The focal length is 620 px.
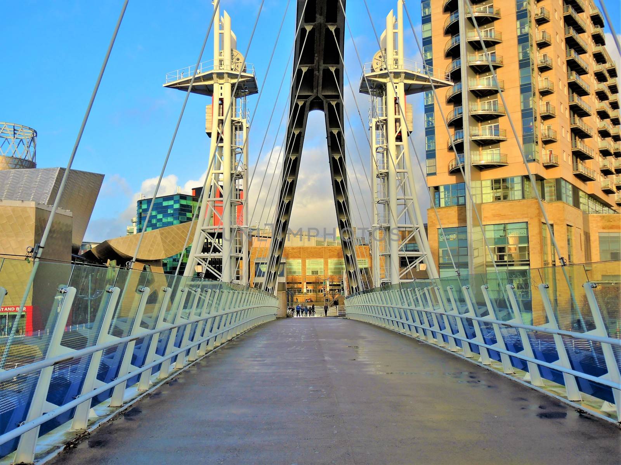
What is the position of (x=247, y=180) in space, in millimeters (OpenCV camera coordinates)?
(-3805, -3130, 37031)

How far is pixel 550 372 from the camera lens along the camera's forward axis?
8305 millimetres

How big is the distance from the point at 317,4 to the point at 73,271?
73.6 feet

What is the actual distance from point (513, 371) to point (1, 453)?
24.1 feet

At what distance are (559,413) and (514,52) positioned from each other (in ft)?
158

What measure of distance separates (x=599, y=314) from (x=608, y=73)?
81.0 meters

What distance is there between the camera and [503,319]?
9.45 m

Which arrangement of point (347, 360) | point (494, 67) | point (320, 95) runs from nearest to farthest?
point (347, 360)
point (320, 95)
point (494, 67)

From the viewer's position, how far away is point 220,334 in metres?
15.1

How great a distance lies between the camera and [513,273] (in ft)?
29.4

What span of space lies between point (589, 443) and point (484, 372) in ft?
14.9

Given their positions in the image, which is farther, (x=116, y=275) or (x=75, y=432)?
(x=116, y=275)

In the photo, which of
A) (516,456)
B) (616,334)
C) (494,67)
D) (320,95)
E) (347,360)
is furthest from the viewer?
(494,67)

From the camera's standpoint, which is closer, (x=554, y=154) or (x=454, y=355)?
(x=454, y=355)

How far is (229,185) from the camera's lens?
35.8 meters

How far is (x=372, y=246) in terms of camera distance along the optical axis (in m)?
39.9

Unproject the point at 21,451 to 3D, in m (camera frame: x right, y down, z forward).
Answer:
(-2.24, 1.70, 4.79)

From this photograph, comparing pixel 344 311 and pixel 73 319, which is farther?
pixel 344 311

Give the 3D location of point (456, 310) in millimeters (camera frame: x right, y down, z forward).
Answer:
(2941, 1586, 12461)

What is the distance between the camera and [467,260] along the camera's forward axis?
1970 inches

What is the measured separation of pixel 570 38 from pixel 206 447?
191ft

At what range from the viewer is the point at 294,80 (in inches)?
1262

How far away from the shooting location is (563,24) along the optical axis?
177ft
